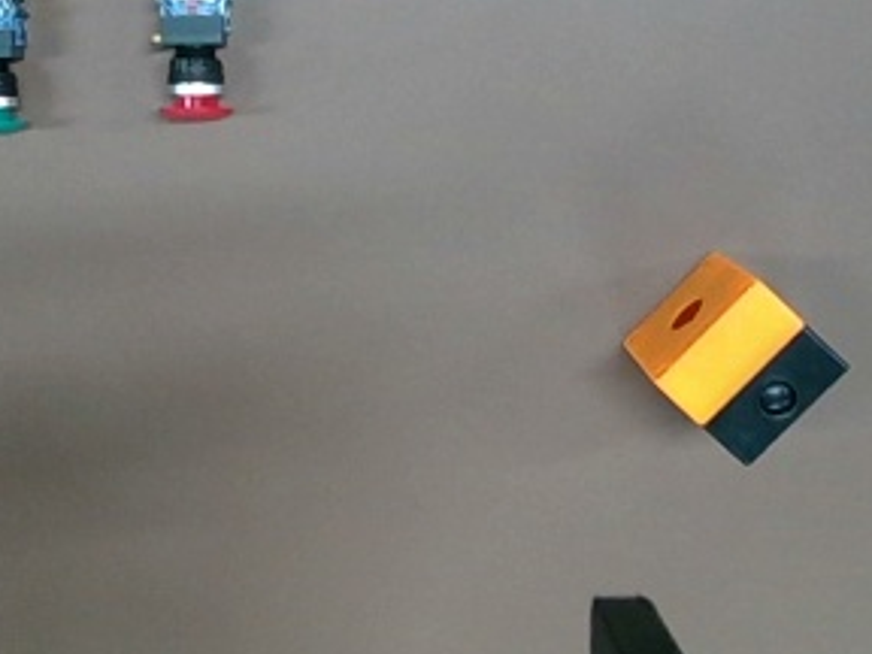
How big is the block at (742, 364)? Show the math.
Physical size ~ 8.7 cm
Endpoints: (672, 294), (794, 416)
Size in pixels = sqrt((794 - 672)**2 + (416 - 294)**2) = 173 px
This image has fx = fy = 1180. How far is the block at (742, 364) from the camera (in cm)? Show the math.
Depth = focal length * physical size / size in pixels = 1180 * 8.7 / 173 = 59.3 cm
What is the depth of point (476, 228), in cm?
64.1
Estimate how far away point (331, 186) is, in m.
0.640
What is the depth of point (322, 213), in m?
0.642
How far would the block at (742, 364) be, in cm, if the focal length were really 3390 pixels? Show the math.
Depth = focal length * physical size / size in pixels = 3390 * 8.7 / 173 = 170.5 cm
